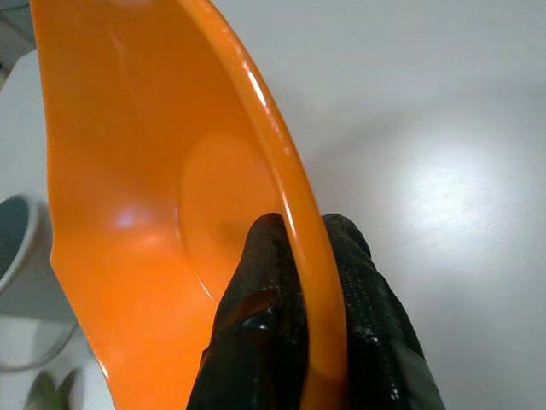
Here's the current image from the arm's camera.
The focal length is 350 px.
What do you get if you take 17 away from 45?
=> Taking 17 away from 45 leaves 28.
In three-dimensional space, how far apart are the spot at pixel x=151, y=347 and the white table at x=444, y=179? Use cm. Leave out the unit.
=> 18.8
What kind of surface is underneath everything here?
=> A smooth white tabletop
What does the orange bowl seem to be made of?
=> Shiny plastic
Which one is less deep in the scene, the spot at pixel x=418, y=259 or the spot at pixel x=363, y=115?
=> spot at pixel x=418, y=259
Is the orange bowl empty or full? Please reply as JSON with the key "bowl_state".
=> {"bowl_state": "empty"}
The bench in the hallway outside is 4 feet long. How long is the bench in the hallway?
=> 4 feet
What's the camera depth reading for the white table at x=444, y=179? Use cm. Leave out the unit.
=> 20.1
